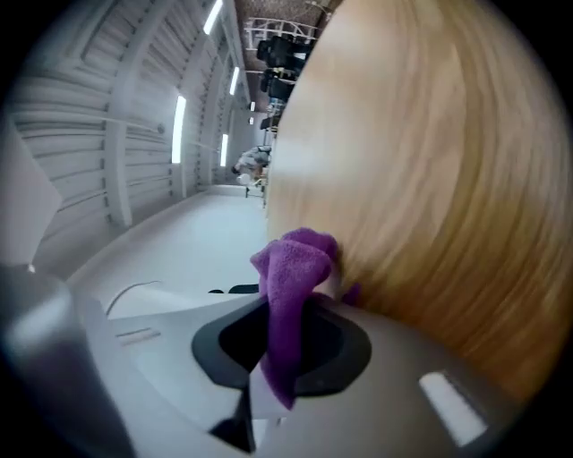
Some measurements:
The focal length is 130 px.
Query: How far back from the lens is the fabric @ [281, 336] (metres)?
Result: Approx. 0.077 metres.
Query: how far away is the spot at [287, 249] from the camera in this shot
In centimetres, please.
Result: Approx. 9.3 centimetres.
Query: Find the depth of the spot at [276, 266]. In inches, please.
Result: Approx. 3.6 inches.
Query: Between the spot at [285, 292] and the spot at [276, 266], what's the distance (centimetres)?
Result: Approx. 1.8 centimetres.
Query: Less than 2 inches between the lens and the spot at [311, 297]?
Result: No.
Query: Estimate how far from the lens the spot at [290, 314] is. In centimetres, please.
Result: Approx. 7.9 centimetres.
